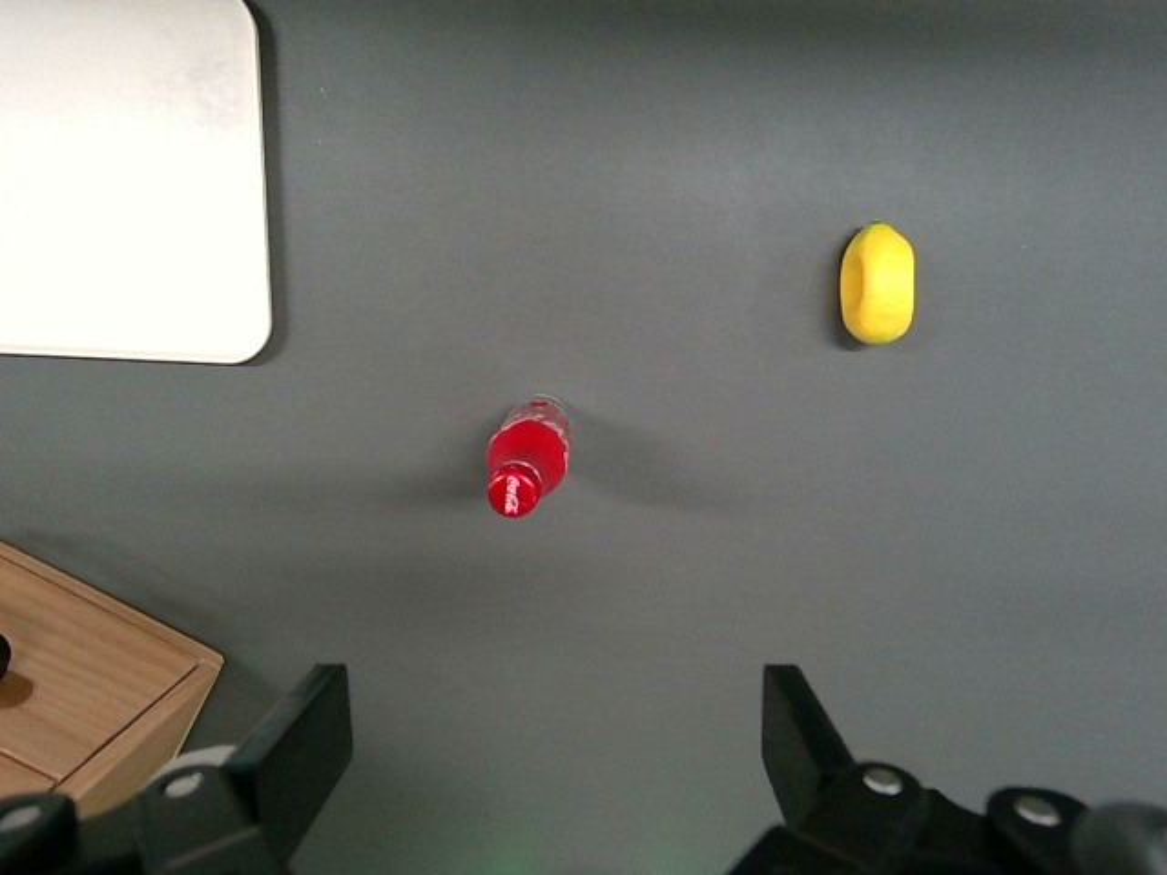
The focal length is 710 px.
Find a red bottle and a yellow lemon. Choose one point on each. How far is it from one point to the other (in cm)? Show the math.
Red bottle: pixel (526, 456), depth ≈ 41.2 cm
Yellow lemon: pixel (876, 283), depth ≈ 48.8 cm
Offset in the image plane ≈ 26.5 cm
Depth offset = 48.8 − 41.2 = 7.6 cm
Distance = √(offset in the image plane² + depth offset²) = √(26.5² + 7.6²) = 27.6 cm
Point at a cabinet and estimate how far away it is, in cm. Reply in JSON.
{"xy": [90, 677], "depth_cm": 51.1}
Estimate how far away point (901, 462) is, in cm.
56.6
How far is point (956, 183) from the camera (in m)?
0.522
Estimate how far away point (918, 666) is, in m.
0.603
